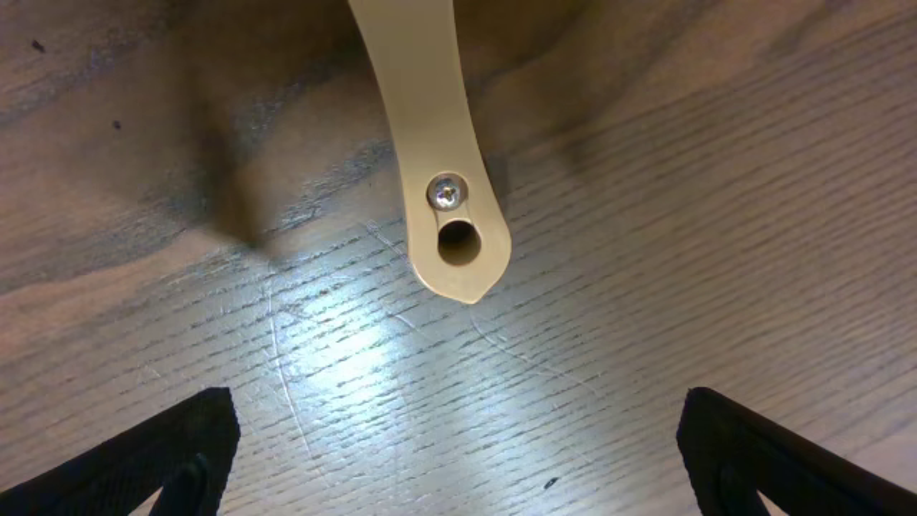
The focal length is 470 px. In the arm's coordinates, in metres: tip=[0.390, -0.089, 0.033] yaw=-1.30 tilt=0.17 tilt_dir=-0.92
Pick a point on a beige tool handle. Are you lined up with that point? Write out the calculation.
Beige tool handle: pixel (460, 245)
Where the gripper would land: (430, 322)
Gap right in the picture ≈ 0.006 m
Gap up in the picture ≈ 0.028 m
Picture right, in the arm's axes = (cos(yaw), sin(yaw)) = (cos(-1.30), sin(-1.30)) = (0.267, -0.964)
Picture up, in the arm's axes = (-sin(yaw), cos(yaw)) = (0.964, 0.267)
Move = gap right · picture right + gap up · picture up = 0.006 · (0.267, -0.964) + 0.028 · (0.964, 0.267) = (0.029, 0.002) m
New position = tip + move = (0.390, -0.089) + (0.029, 0.002) = (0.419, -0.087) m
Distance to move = √(0.029² + 0.002²) = 0.029 m
Lined up (within 0.02 m)? 0.029 ≥ 0.02, so no
